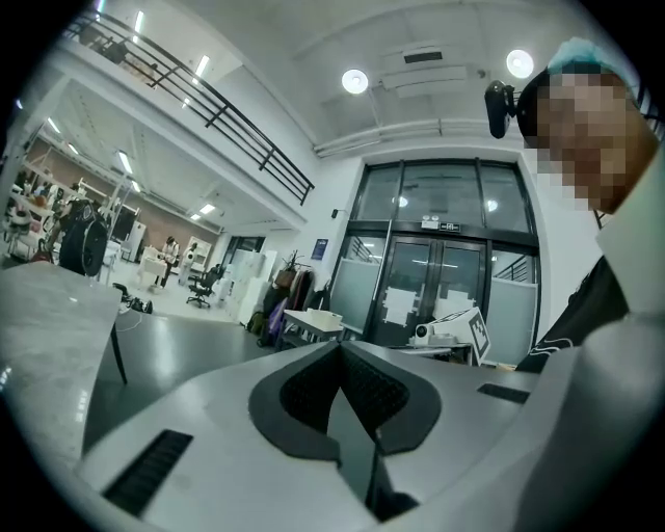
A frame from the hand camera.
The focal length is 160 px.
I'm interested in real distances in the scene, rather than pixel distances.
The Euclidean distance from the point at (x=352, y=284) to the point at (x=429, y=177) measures 270 centimeters.
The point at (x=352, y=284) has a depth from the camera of 285 centimeters.
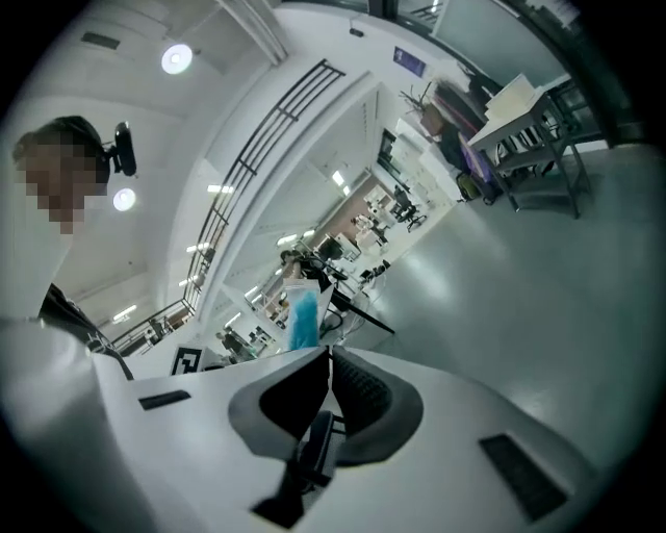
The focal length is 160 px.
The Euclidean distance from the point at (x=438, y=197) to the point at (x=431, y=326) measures 300 centimeters.
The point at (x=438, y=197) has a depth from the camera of 275 centimeters.
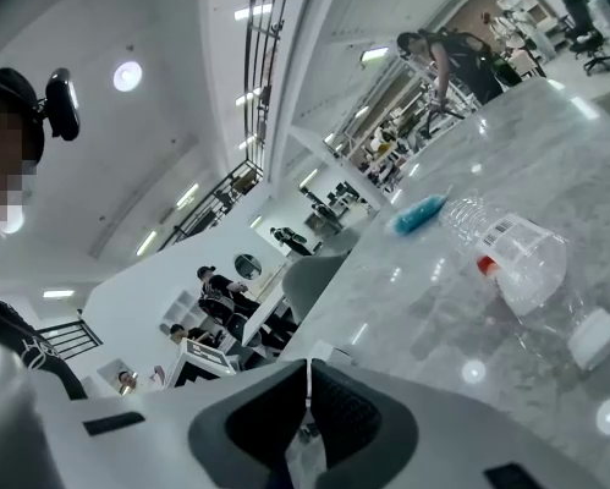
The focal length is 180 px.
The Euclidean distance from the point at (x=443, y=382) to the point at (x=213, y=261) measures 365 centimeters.
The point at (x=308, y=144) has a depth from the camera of 320 centimeters.
